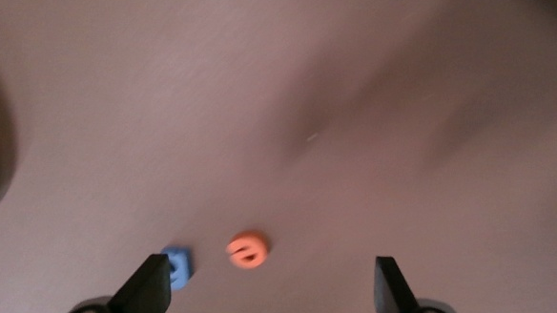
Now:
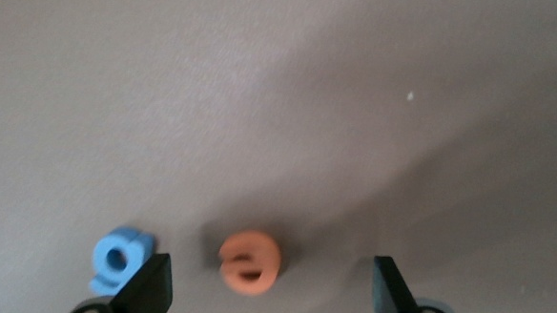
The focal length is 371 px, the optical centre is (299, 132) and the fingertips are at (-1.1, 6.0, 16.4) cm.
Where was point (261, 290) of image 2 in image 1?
[258, 264]
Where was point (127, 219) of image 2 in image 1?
[170, 239]
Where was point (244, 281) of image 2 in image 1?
[246, 261]
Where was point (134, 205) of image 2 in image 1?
[173, 227]
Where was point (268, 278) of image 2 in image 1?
[261, 257]
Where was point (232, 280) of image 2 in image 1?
[238, 262]
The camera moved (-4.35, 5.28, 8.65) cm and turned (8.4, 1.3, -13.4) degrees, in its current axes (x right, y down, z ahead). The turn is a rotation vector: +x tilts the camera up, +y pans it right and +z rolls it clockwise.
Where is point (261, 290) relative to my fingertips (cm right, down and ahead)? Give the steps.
Same point in image 1: (258, 264)
Lens distortion: small
With the camera's turn undone = (258, 264) rotated by (-8.4, -1.3, 13.4) degrees = (208, 314)
Parallax in x = 208 - 261 = -53 px
Pixels from centre = 208 - 299 = -91 px
Depth = (focal length * move right - pixels from centre * move ahead) / parallax = (371 * (-4.35) - (-91) * 8.65) / (-53) = (-1613.85 - (-787.15)) / (-53) = -826.7 / (-53) = 15.6 cm
Right of the camera = (x - centre x) * depth / focal length = (261 - 299) * 15.6 / 371 = -1.6 cm
Down from the camera = (y - centre y) * depth / focal length = (290 - 132) * 15.6 / 371 = 6.6 cm
Offset = (right, down, depth) - fingertips = (-1.6, 6.6, 15.6) - (-1.1, 6.0, 16.4) = (-0.5, 0.6, -0.8) cm
Would the fingertips close on that exact spot? yes
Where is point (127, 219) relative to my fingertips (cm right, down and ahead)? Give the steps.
Same point in image 1: (170, 239)
Lens distortion: small
With the camera's turn undone = (170, 239) rotated by (-8.4, -1.3, 13.4) degrees = (125, 265)
Parallax in y = 265 - 219 = 46 px
Pixels from centre = 265 - 132 = 133 px
Depth = (focal length * move down - pixels from centre * move ahead) / parallax = (371 * 5.28 - 133 * 8.65) / 46 = (1958.88 - 1150.45) / 46 = 808.43 / 46 = 17.6 cm
Right of the camera ~ -8.3 cm
Down from the camera ~ 4.2 cm
Offset = (right, down, depth) - fingertips = (-8.3, 4.2, 17.6) - (-1.1, 6.0, 16.4) = (-7.2, -1.8, 1.2) cm
Would the fingertips close on that exact spot? no
